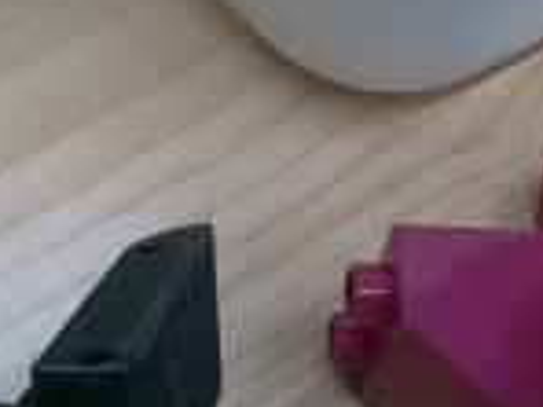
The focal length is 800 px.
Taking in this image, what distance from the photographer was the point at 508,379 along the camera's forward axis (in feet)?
0.328

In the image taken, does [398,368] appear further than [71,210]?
No

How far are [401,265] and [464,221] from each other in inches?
1.90

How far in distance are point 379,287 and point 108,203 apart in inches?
2.30

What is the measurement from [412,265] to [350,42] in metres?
0.051

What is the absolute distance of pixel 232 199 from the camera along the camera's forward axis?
5.88 inches

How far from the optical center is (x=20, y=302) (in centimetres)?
13.4

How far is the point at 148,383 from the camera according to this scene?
0.073 metres

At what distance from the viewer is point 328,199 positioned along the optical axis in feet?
0.497

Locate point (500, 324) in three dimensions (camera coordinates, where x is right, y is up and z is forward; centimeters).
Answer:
(3.1, -1.6, 10.4)

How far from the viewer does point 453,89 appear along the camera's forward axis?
171 millimetres

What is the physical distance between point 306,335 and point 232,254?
20mm

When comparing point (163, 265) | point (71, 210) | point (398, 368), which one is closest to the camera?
point (163, 265)

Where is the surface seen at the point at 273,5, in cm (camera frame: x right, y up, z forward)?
(0.1, 3.6, 14.6)

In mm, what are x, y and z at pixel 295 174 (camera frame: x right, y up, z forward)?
(5, 5, 154)

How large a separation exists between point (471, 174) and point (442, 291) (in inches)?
2.27

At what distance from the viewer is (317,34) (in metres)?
0.145

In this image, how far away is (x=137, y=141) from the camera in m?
0.154

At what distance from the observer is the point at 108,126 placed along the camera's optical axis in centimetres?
15.5

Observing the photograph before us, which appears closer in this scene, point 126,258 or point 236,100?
point 126,258

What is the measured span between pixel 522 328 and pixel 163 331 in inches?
2.04

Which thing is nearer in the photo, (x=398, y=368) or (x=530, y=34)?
(x=398, y=368)

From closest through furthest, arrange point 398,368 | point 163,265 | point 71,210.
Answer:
point 163,265 < point 398,368 < point 71,210
